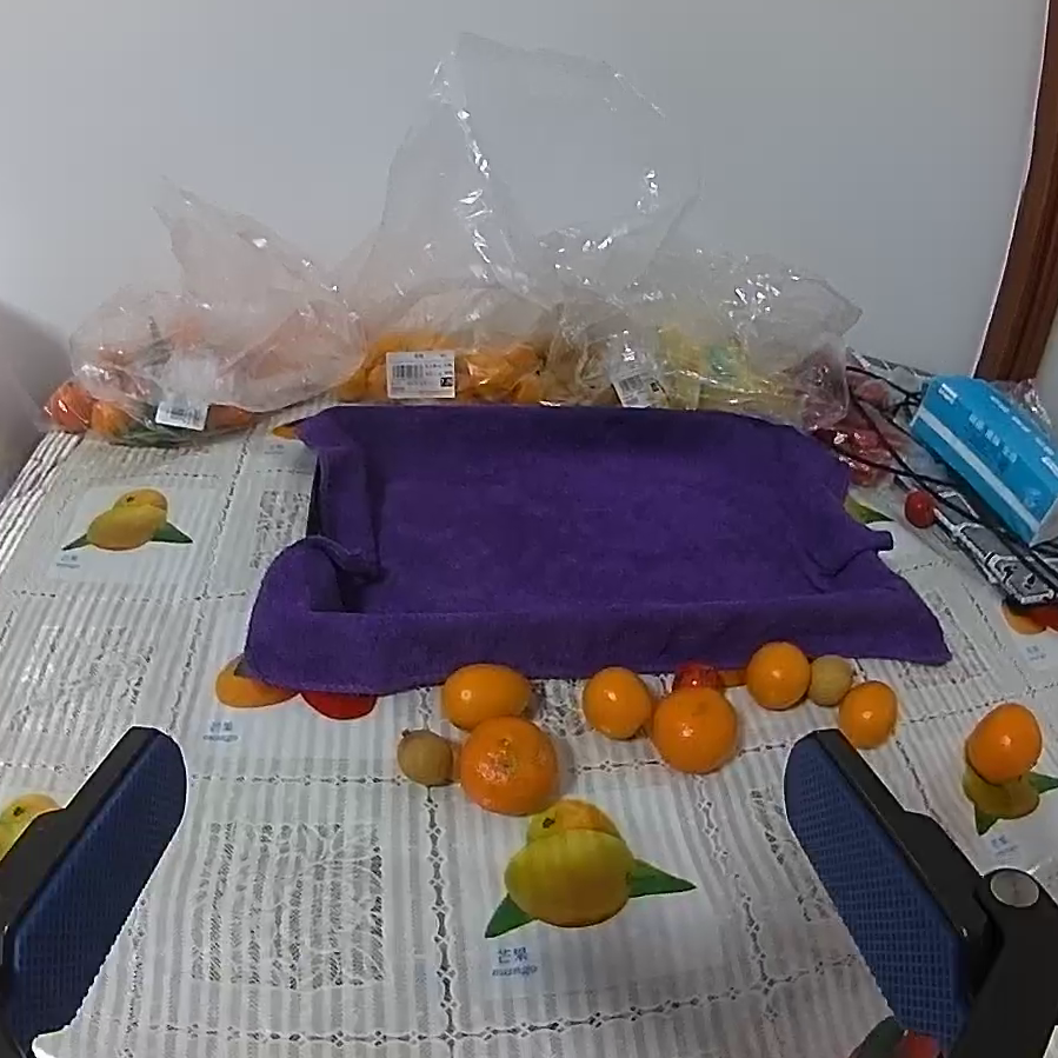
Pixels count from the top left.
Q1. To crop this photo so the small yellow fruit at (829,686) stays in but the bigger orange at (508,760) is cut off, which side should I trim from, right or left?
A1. Left

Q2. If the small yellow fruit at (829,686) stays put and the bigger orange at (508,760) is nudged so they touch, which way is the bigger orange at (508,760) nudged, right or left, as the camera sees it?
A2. Right

